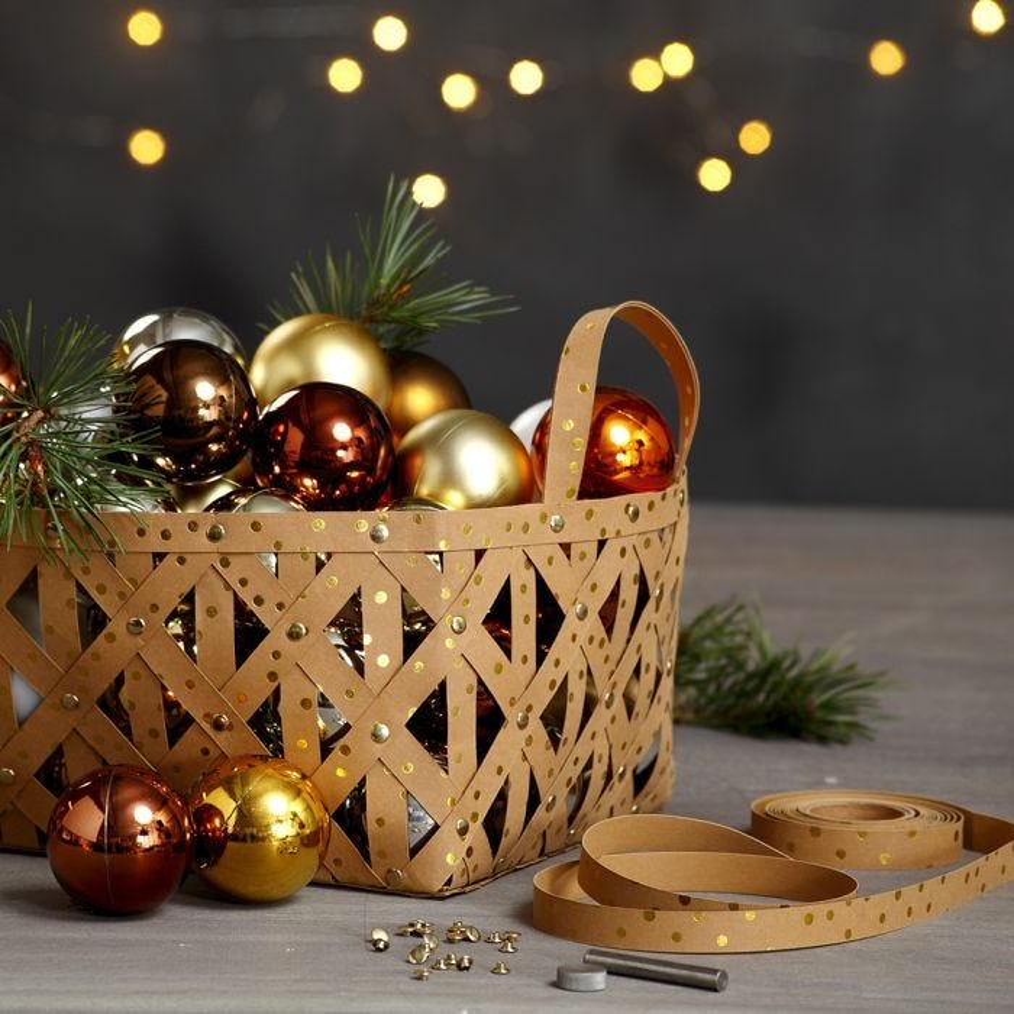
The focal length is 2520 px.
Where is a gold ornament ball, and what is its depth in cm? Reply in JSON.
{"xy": [258, 827], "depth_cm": 102.0}
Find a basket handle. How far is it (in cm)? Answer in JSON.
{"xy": [584, 391], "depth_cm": 109.2}
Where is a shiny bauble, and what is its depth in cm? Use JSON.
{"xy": [119, 840], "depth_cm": 100.1}
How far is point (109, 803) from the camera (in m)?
1.00
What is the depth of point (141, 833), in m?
1.00
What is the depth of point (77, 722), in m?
1.09
